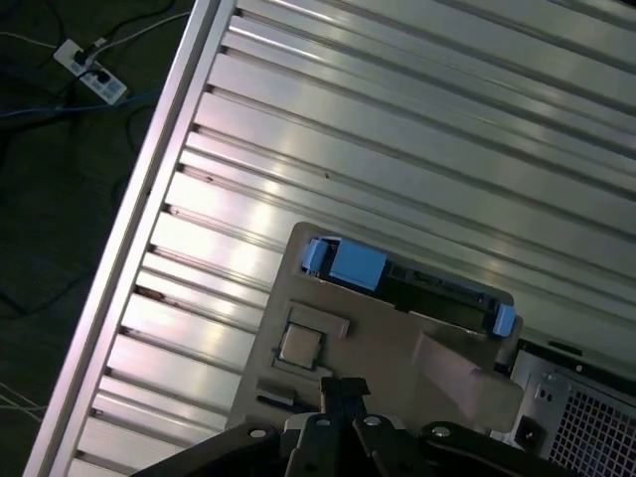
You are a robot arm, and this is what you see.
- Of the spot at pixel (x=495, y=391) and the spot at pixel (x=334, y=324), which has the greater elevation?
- The spot at pixel (x=495, y=391)
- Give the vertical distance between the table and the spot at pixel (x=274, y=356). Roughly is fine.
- About 19 millimeters
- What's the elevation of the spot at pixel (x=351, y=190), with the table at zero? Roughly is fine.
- About 0 millimeters
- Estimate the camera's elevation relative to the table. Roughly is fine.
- About 369 millimeters
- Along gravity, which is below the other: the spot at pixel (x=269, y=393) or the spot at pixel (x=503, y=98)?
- The spot at pixel (x=503, y=98)
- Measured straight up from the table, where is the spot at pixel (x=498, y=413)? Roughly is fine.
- About 147 millimeters
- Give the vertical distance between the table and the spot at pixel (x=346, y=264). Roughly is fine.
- About 160 millimeters
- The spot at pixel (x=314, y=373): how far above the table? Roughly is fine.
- About 17 millimeters
